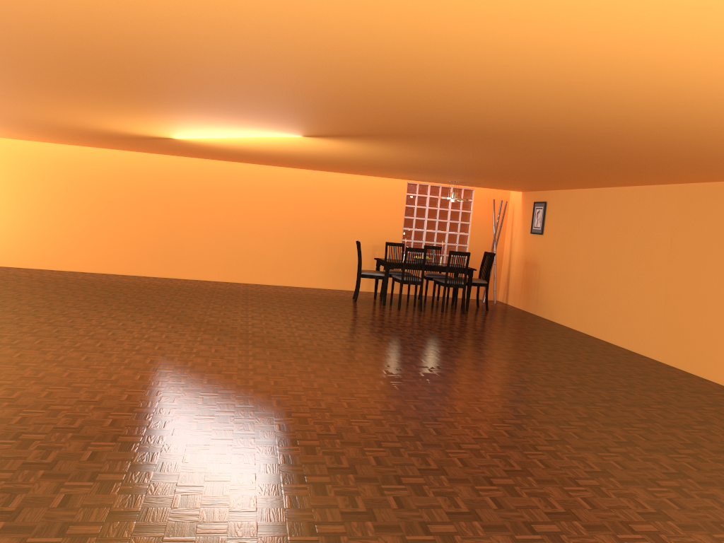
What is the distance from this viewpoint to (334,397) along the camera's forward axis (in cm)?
389

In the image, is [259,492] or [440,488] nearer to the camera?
[259,492]

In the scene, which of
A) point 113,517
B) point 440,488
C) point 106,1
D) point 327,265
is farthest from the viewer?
point 327,265

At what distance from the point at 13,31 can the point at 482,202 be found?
8.01 meters

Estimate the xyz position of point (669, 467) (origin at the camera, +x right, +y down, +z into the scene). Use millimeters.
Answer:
(1573, 1002, 3203)

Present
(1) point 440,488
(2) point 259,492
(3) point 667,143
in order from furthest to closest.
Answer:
1. (3) point 667,143
2. (1) point 440,488
3. (2) point 259,492

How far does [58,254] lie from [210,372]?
5609mm

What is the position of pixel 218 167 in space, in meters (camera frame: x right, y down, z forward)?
(-2.05, -1.49, 8.99)

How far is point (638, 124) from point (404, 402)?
2072mm

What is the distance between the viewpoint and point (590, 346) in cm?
657

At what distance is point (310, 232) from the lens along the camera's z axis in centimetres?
932

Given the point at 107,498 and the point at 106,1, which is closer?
the point at 106,1

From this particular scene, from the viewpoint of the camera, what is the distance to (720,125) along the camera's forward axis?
2.98 metres

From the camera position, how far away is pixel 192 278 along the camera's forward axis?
9080mm

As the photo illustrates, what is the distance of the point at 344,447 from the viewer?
10.1 ft

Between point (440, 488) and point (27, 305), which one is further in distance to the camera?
point (27, 305)

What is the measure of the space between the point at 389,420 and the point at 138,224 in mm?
6457

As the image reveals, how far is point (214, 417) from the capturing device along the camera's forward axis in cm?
333

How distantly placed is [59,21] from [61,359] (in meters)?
2.64

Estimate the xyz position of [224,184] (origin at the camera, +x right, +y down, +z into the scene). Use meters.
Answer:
(-1.98, -1.26, 9.03)

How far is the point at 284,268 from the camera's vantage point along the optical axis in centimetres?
930

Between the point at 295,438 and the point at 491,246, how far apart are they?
22.8ft

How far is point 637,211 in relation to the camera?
658 cm
